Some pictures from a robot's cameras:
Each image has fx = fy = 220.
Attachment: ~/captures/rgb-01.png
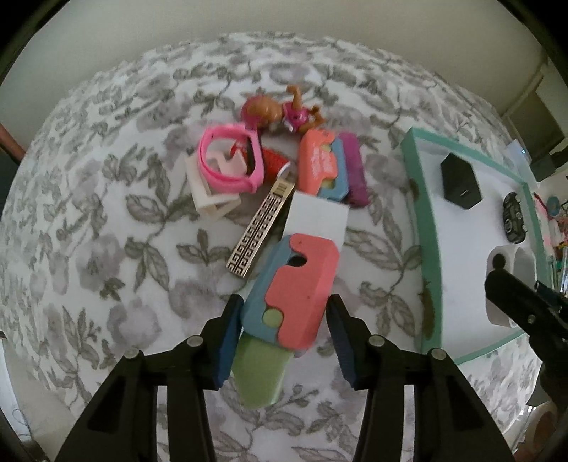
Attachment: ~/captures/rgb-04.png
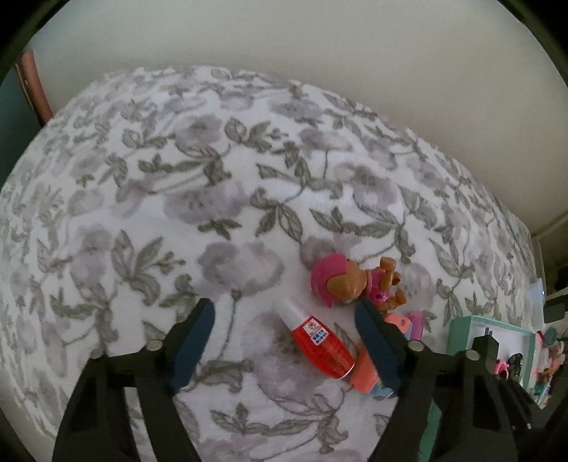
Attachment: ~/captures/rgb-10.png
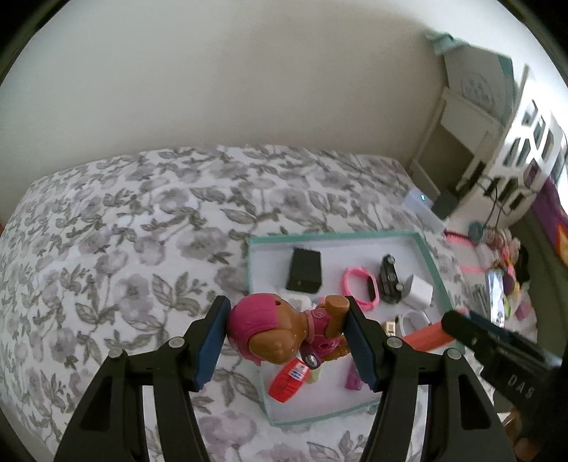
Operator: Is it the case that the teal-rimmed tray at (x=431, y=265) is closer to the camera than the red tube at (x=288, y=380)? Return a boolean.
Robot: False
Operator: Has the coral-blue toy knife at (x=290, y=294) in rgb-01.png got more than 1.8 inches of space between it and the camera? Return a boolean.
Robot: True
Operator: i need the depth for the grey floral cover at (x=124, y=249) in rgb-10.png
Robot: About 11.0 inches.
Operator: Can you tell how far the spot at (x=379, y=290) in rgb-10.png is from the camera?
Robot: Its depth is about 11.3 inches.
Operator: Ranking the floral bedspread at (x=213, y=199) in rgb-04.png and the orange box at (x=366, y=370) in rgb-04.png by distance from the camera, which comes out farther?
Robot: Farther: the floral bedspread
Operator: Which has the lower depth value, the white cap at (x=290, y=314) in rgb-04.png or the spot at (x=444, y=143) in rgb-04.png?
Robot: the white cap at (x=290, y=314) in rgb-04.png
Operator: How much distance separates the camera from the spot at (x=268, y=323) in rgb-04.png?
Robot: The spot at (x=268, y=323) in rgb-04.png sits about 6.3 inches away.
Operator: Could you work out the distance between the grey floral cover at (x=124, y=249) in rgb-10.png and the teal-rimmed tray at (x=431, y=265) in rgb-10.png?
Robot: roughly 19.7 inches
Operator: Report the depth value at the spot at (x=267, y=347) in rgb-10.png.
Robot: I'd say 3.5 inches.
